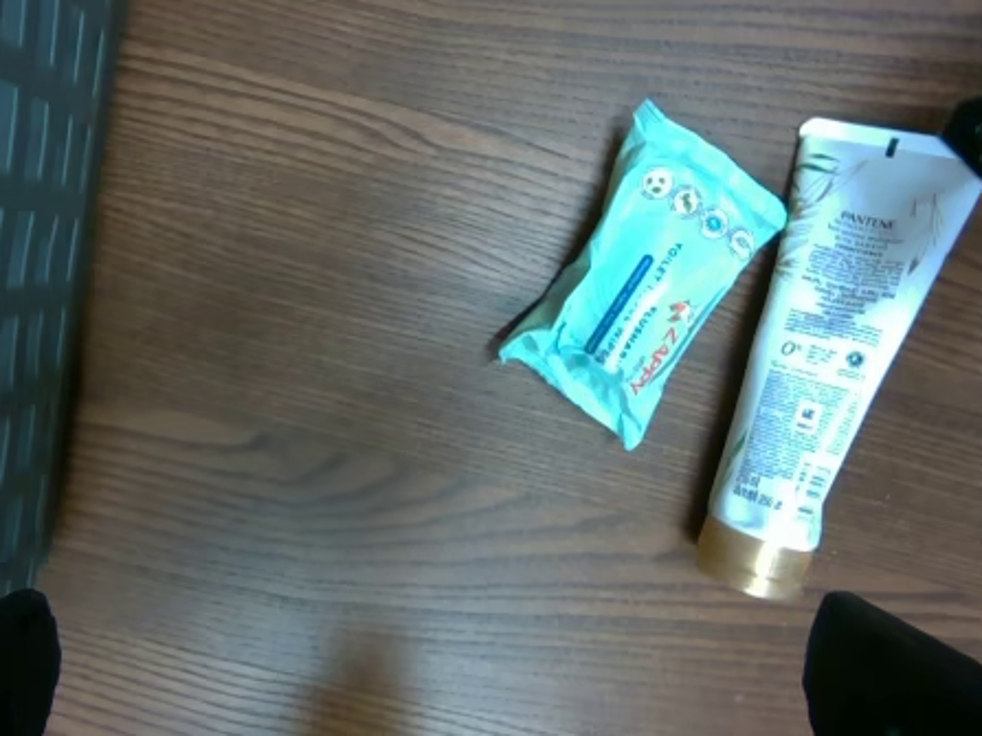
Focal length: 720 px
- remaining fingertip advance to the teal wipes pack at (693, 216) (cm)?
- 23.3cm
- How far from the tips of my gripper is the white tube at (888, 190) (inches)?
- 12.7in
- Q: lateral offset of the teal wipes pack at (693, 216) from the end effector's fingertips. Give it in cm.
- right 11.6cm
